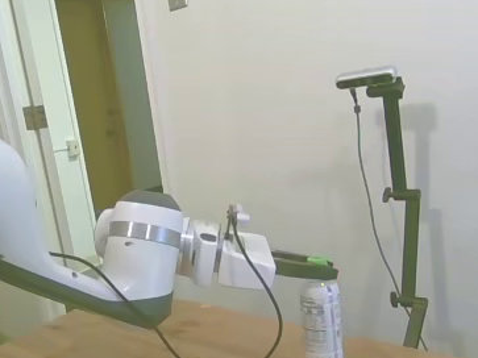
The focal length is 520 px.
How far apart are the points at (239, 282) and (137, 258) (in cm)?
13.9
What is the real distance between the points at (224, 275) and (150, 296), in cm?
10.6
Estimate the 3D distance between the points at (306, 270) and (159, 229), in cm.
23.2
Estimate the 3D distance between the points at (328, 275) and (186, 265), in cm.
20.7
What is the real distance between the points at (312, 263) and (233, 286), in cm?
13.5
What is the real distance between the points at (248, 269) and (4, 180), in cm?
32.1
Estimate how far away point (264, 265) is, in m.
0.68
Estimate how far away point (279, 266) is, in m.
0.74
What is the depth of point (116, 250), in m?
0.65
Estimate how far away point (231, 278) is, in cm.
68.5
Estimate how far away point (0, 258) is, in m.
0.53
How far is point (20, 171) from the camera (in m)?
0.53
